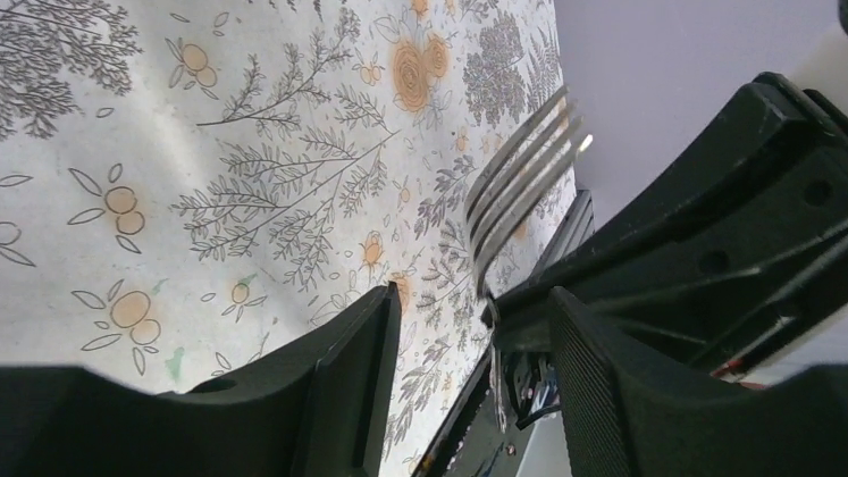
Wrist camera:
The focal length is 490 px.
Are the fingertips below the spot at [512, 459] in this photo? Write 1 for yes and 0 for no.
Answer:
0.
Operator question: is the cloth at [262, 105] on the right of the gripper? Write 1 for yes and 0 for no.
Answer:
0
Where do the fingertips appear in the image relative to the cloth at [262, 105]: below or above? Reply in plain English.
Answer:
The fingertips appear below the cloth at [262, 105] in the image.
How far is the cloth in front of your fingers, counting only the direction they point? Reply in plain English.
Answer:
The remaining forward travel before the fingers are even with the cloth is 9.6 cm.
